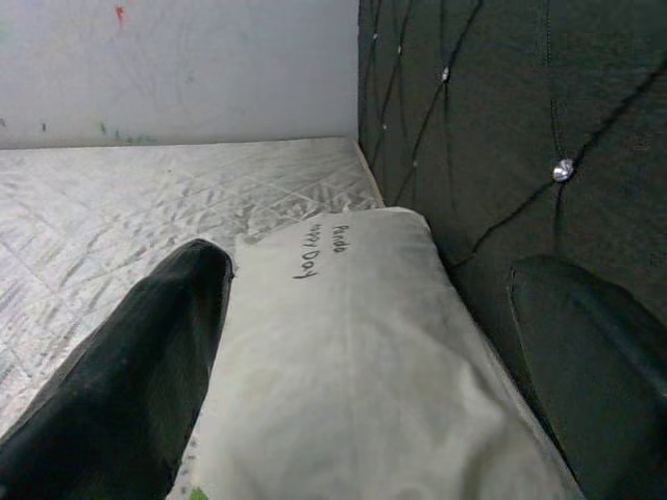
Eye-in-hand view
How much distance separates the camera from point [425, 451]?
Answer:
32.7 cm.
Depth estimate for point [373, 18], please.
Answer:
105.9 cm.
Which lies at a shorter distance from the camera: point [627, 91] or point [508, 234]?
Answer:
Point [627, 91].
